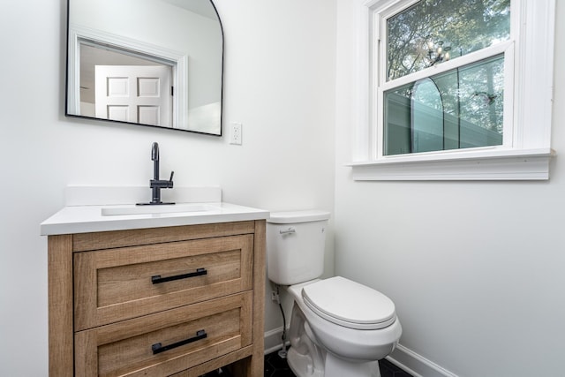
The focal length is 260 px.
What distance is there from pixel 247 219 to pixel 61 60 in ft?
3.10

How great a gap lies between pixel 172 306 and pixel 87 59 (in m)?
1.02

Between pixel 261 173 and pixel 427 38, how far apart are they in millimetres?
1185

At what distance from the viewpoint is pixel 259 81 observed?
1.47 m

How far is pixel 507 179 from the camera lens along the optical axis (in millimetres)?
1037

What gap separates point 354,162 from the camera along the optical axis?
1606 mm

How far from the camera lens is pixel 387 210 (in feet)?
4.91

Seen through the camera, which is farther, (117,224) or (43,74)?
(43,74)

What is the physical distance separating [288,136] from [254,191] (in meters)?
0.42

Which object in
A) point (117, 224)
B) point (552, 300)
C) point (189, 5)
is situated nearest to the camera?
point (117, 224)

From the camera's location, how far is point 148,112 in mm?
1152

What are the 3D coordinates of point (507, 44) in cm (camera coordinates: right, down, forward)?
(95, -61, 108)

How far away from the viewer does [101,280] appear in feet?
2.26

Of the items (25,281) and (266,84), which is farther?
(266,84)

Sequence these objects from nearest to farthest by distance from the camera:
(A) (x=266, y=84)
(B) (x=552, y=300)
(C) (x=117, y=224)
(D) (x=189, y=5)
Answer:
(C) (x=117, y=224)
(B) (x=552, y=300)
(D) (x=189, y=5)
(A) (x=266, y=84)

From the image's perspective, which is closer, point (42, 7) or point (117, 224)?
point (117, 224)

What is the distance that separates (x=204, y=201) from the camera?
4.17 ft

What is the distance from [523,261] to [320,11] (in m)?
1.78

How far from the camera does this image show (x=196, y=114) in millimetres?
1262

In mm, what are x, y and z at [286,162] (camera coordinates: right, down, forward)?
(25, -159, 1585)

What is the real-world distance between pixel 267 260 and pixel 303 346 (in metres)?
0.46

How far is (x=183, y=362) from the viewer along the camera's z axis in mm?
817

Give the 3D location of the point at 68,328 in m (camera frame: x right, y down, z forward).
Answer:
(-0.54, 0.35, 0.64)
